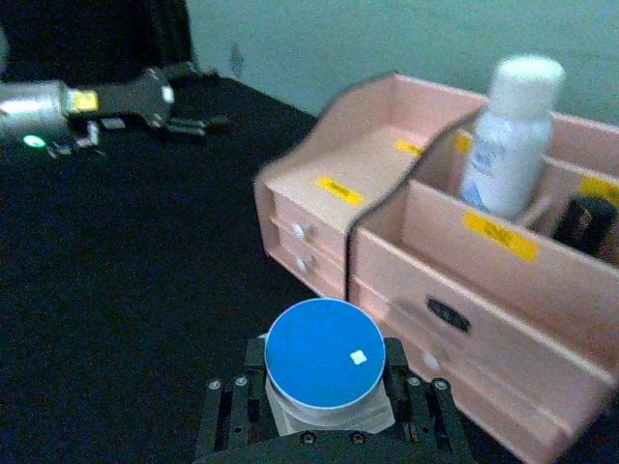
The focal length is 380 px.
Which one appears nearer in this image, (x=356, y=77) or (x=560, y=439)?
(x=560, y=439)

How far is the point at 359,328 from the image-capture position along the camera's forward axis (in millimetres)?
149

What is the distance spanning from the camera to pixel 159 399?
0.275m

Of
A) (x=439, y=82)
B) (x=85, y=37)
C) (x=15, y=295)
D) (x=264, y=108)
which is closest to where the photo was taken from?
(x=15, y=295)

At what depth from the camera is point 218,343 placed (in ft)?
1.016

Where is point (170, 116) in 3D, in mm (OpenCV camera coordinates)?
(-133, -113, 370)

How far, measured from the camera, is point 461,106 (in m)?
0.346

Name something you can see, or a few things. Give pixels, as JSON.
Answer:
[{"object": "jar", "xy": [321, 353]}]

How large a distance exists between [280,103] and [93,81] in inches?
18.10

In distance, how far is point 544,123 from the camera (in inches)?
8.78

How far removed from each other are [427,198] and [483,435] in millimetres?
162

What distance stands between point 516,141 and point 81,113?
36.6 centimetres

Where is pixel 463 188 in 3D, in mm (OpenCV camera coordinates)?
(111, -31, 268)

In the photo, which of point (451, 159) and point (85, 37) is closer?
point (451, 159)

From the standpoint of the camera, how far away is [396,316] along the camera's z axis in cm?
28.6

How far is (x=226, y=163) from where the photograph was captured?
1.798 ft

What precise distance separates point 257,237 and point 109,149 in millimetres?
352

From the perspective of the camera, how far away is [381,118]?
40.7cm
